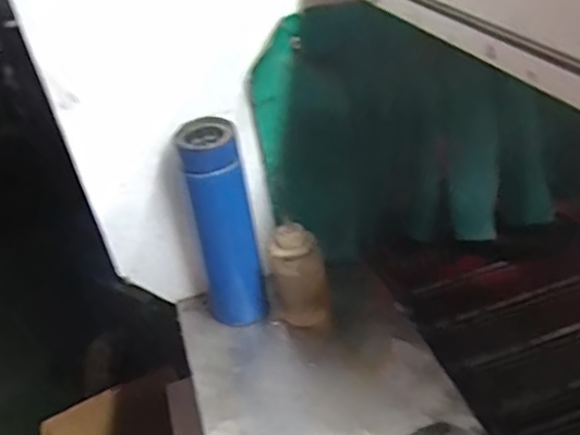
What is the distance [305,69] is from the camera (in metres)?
0.67

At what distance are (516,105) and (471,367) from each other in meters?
0.29

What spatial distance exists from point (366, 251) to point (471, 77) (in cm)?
23.3

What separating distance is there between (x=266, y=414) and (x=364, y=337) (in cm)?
13.0

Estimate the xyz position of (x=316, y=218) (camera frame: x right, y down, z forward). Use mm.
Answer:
(32, 1, 752)

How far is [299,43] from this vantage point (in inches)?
25.53

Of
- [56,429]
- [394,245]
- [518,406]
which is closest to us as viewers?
[518,406]

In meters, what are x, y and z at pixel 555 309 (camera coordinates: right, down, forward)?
(0.288, 0.099, 0.690)

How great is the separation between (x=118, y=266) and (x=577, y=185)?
557 mm

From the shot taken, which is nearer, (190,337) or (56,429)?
(190,337)

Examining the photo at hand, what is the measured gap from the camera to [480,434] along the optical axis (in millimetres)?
534

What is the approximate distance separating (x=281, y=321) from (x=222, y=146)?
216 millimetres

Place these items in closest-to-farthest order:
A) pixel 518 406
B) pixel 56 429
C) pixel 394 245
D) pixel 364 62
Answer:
1. pixel 518 406
2. pixel 364 62
3. pixel 394 245
4. pixel 56 429

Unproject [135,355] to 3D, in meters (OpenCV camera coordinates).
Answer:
(-0.346, 0.311, 1.417)

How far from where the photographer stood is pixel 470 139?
28.11 inches

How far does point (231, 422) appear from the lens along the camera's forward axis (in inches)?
23.46

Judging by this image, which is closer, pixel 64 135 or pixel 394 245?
pixel 64 135

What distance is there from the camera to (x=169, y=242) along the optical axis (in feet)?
2.33

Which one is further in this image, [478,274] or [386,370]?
[478,274]

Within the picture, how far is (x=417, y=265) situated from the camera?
763 millimetres

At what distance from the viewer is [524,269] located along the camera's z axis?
736 millimetres

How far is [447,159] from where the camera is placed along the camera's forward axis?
0.73 m

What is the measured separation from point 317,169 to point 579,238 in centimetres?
31.1
